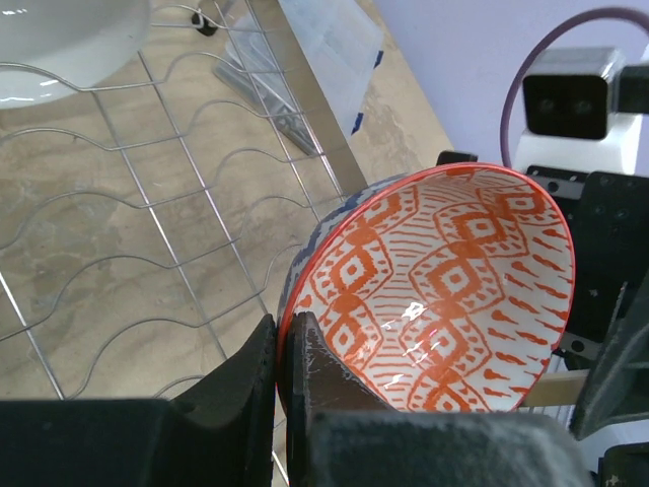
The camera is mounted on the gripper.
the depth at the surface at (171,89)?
34.5 cm.
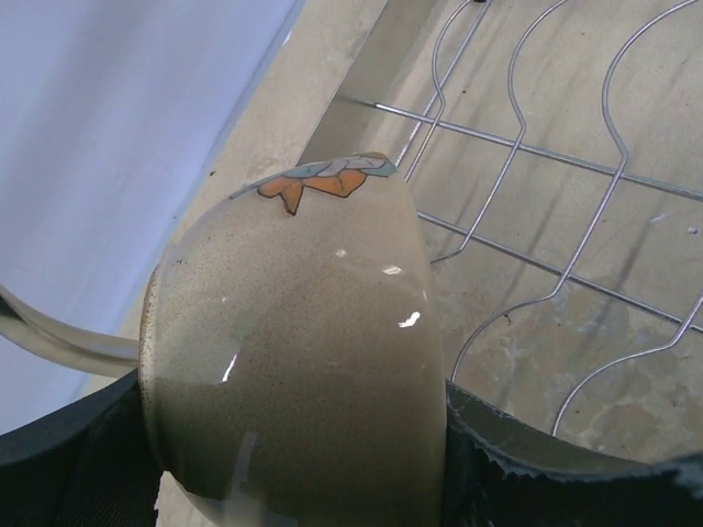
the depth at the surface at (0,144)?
26.7 cm.
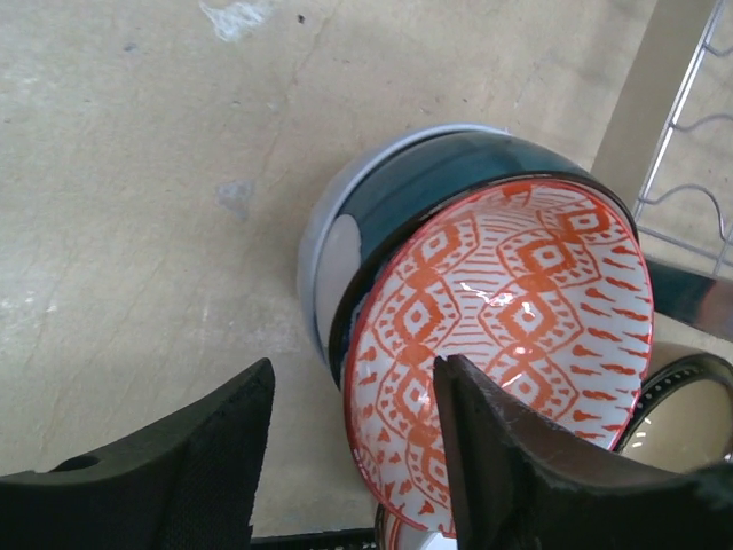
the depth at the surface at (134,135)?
19.5 cm.
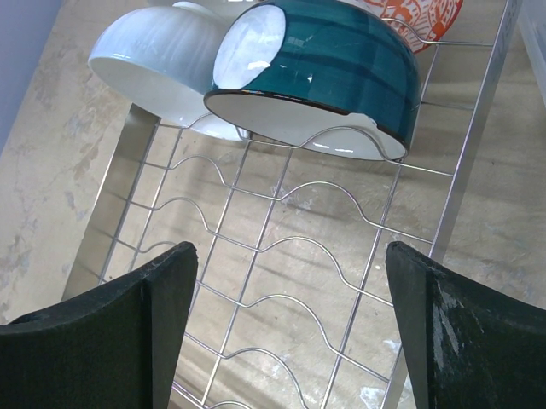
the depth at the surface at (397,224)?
25.4 cm.
